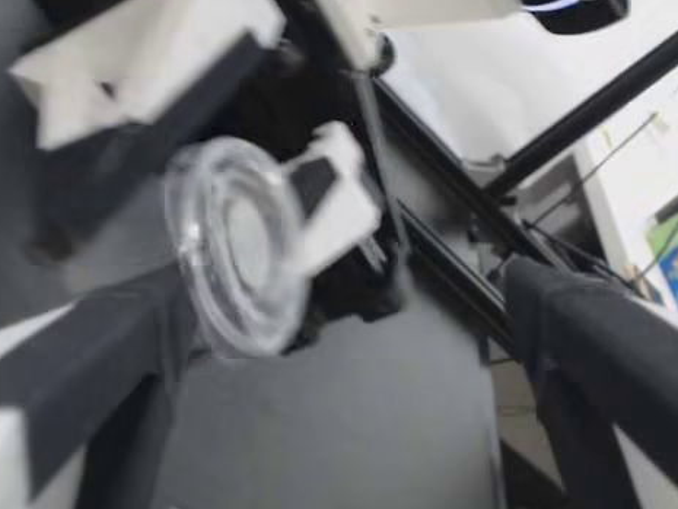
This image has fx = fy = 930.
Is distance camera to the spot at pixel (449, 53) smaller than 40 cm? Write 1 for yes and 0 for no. 0
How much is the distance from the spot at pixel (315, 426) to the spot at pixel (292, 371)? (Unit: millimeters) 26
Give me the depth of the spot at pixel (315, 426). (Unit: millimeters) 387
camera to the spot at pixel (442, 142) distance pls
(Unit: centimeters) 68.7
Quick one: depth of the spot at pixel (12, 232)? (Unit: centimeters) 32.0
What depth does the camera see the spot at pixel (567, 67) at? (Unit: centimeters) 69.6
